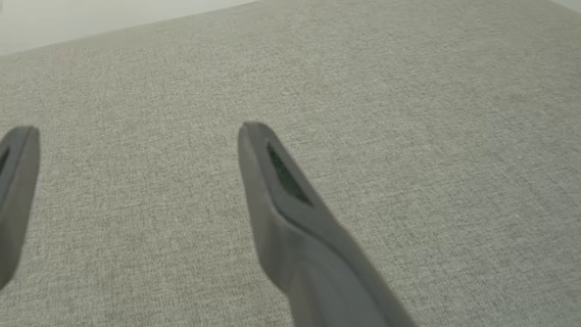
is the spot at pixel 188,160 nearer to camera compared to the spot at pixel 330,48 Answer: yes
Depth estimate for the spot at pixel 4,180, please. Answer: 8.3 cm
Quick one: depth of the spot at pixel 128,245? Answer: 21.8 cm
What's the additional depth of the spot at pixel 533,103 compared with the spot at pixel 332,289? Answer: 22.1 cm
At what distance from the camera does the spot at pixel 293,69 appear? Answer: 33.2 cm
